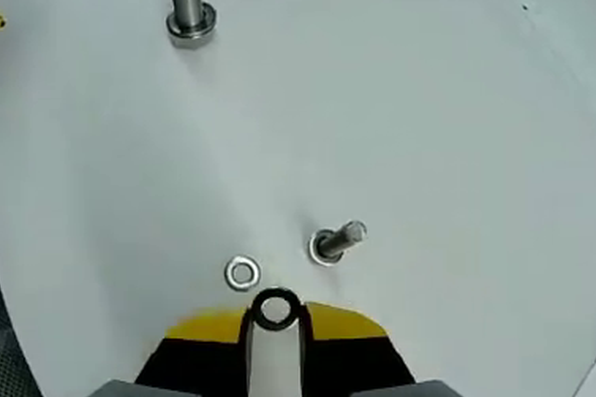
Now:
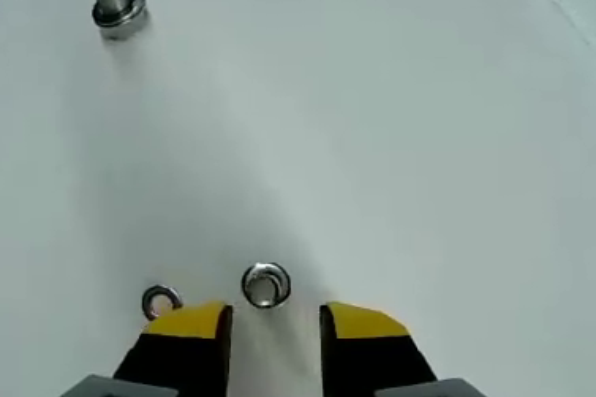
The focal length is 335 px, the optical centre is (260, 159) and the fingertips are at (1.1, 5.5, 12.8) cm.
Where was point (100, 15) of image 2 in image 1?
[175, 25]
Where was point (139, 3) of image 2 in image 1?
[211, 21]
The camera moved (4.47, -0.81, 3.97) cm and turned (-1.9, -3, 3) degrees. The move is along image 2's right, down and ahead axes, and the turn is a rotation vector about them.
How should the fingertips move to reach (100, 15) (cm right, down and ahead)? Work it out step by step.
Same point in image 1: (175, 25)
Lens distortion: too large to triangulate
Depth ≈ 17.9 cm
Right of the camera ≈ -10.1 cm
Down from the camera ≈ -9.1 cm
Offset = (right, down, depth) - fingertips = (-10.1, -9.1, 17.9) - (1.1, 5.5, 12.8) = (-11.2, -14.6, 5.1) cm
Would closing now pinch that exact spot? no
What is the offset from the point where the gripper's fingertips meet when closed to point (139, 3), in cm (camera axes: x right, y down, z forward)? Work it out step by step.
Same point in image 1: (211, 21)
Lens distortion: too large to triangulate
Depth ≈ 18.0 cm
Right of the camera ≈ -7.4 cm
Down from the camera ≈ -9.6 cm
Offset = (right, down, depth) - fingertips = (-7.4, -9.6, 18.0) - (1.1, 5.5, 12.8) = (-8.5, -15.1, 5.2) cm
Would closing now pinch that exact spot? no
